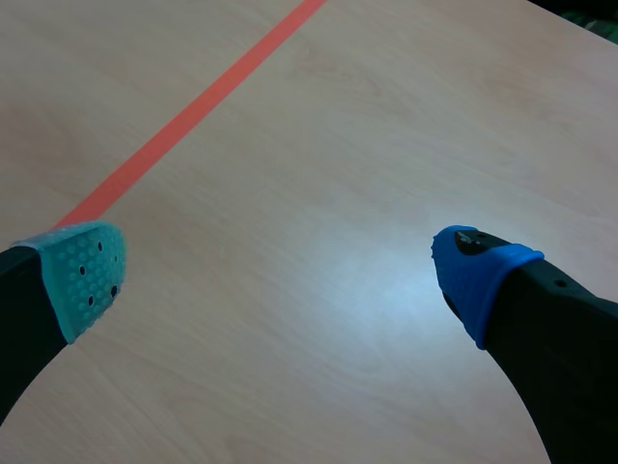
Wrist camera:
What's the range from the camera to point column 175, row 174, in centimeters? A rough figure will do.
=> 32 cm, roughly.
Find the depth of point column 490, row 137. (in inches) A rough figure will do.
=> Somewhere near 15 in.
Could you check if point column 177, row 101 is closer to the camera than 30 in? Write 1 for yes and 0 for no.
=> 1
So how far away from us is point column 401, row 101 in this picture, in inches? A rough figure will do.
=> It's about 15 in away.
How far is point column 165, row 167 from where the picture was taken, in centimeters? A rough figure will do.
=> Somewhere near 32 cm.
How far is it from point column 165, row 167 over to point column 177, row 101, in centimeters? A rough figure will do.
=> roughly 7 cm
